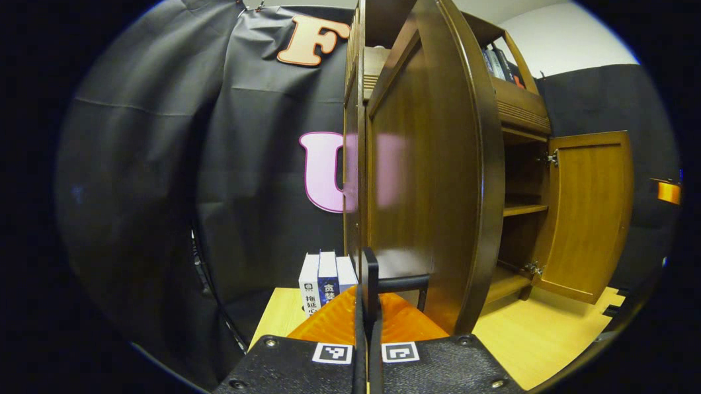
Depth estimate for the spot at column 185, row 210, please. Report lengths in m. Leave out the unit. 0.402
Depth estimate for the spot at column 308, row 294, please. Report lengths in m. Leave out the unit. 0.362
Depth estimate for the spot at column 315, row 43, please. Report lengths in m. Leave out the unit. 0.582
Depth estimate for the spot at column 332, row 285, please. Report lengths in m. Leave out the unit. 0.358
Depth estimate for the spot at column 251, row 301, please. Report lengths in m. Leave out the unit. 0.572
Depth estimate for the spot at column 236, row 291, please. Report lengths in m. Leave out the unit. 0.534
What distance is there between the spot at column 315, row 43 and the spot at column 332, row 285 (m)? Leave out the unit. 0.869
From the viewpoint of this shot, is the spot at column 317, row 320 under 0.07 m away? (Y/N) N
